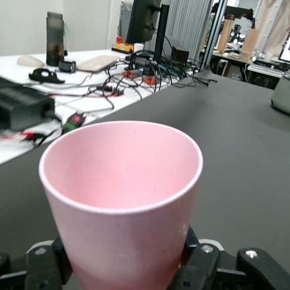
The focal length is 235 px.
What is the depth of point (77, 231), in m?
0.083
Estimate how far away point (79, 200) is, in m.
0.127
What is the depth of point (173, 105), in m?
0.826
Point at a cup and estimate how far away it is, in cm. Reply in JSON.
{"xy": [122, 193], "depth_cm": 14.6}
